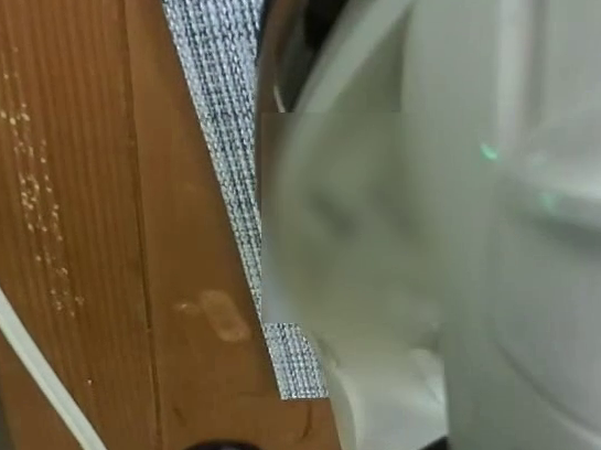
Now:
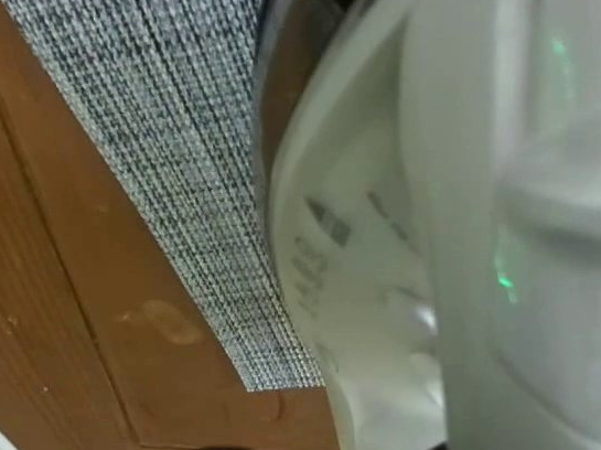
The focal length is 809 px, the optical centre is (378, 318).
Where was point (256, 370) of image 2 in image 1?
[293, 375]
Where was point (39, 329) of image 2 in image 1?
[101, 312]
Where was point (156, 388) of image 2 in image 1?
[193, 391]
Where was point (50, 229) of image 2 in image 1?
[137, 205]
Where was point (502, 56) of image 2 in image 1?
moved
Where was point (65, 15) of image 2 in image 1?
out of view
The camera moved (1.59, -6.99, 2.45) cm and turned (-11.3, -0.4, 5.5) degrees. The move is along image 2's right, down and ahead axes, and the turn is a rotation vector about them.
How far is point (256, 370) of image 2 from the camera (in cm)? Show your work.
Same point in image 1: (293, 375)
Lens distortion: small
Without the rotation = (293, 375) rotated by (11.3, 0.4, -5.5) degrees = (297, 223)
Shift in y = 223 - 370 = -147 px
Pixels from centre = 223 - 318 = -95 px
Depth = (focal length · move down - pixels from centre · move ahead) / shift = (809 · (-6.99) - (-95) · 2.45) / (-147) = (-5654.91 - (-232.75)) / (-147) = -5422.16 / (-147) = 36.9 cm
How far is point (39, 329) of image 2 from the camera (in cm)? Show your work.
Same point in image 1: (101, 312)
Lens distortion: small
Without the rotation = (101, 312) rotated by (11.3, 0.4, -5.5) degrees = (95, 178)
Shift in y = 178 - 329 = -151 px
Pixels from centre = 178 - 318 = -140 px
Depth = (focal length · move down - pixels from centre · move ahead) / shift = (809 · (-6.99) - (-140) · 2.45) / (-151) = (-5654.91 - (-343)) / (-151) = -5311.91 / (-151) = 35.2 cm
